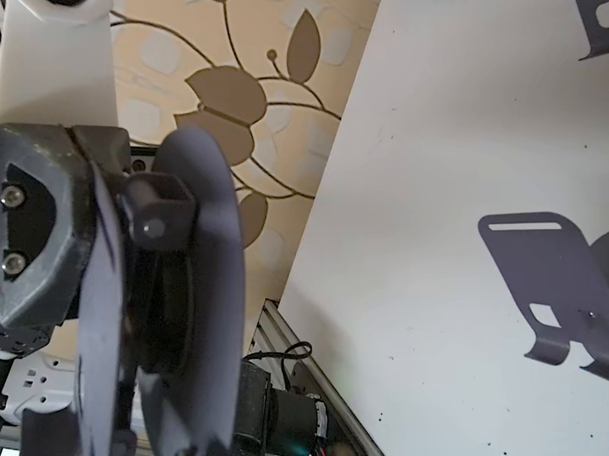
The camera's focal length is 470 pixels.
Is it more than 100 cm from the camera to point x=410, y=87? no
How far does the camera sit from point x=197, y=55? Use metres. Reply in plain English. Point x=197, y=55 sits 0.743 m from the camera.
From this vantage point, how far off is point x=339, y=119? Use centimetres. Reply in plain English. From where the picture was taken, point x=339, y=119 is about 83.2 cm away.
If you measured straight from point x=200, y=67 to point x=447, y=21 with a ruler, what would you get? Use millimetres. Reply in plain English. The direct distance between point x=200, y=67 and point x=447, y=21 works out to 385 mm.
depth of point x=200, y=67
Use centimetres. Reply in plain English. In this image, the depth of point x=200, y=67 is roughly 74.7 cm.
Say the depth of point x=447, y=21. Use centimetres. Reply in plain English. Point x=447, y=21 appears at a camera distance of 55.0 cm.
